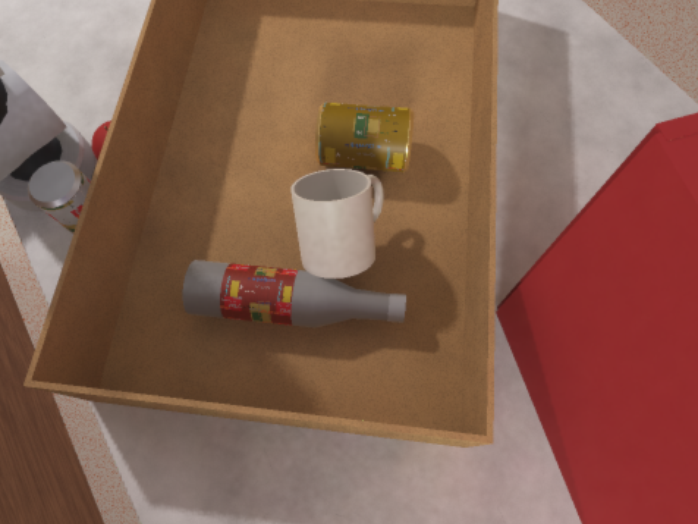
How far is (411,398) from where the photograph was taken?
53.9 centimetres

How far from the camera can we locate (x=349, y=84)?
69.0cm

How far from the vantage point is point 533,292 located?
462 mm

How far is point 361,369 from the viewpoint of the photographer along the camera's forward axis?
0.551 meters

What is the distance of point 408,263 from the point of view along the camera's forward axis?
594 millimetres

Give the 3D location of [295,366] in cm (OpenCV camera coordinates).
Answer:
(-5.9, 11.3, 55.3)

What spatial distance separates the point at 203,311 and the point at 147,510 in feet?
0.669

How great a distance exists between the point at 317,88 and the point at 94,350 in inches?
16.76

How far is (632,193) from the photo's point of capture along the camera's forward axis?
0.962 feet

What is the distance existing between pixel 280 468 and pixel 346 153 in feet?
1.146

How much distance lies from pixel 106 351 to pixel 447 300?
0.384 meters

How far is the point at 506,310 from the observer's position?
0.539 metres

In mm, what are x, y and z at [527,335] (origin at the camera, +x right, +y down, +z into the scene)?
(173, 72, 502)

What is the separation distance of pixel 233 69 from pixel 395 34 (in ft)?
0.756

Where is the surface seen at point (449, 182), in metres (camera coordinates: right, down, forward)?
(0.123, -0.097, 0.631)

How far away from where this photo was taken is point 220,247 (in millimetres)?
607

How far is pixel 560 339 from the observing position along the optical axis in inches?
17.04
